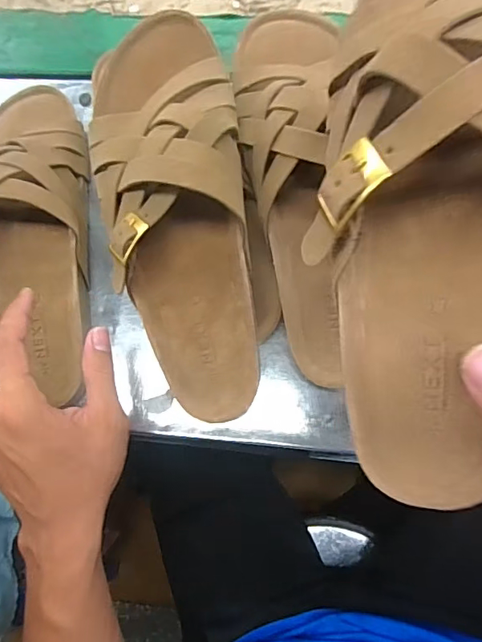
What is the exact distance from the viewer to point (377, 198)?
247 millimetres

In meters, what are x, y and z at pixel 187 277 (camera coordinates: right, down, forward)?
(-0.040, -0.026, 0.358)

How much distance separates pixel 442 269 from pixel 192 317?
182mm

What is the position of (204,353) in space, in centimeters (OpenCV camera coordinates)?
(-2.8, 2.9, 36.4)

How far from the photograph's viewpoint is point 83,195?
1.345 feet

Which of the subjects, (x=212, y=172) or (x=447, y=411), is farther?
(x=212, y=172)

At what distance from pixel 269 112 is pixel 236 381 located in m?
0.182

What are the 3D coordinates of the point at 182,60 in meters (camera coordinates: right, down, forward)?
(-0.041, -0.165, 0.350)

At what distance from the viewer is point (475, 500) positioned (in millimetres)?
211

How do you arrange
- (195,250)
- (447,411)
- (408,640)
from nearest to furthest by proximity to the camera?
(447,411) → (195,250) → (408,640)

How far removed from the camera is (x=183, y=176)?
0.306 meters

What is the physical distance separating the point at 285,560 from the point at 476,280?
0.409 metres

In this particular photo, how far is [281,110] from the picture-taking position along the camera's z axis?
34.0cm

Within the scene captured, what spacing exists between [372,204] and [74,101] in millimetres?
305

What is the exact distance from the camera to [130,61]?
35.2cm

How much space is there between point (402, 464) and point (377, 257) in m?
0.099

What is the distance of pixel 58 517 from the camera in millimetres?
295

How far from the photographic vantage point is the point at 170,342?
36.2 centimetres

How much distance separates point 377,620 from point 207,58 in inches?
19.12

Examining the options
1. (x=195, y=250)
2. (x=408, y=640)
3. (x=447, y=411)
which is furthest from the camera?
(x=408, y=640)

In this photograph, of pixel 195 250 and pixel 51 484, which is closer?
pixel 51 484

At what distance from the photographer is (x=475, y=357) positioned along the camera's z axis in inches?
8.15
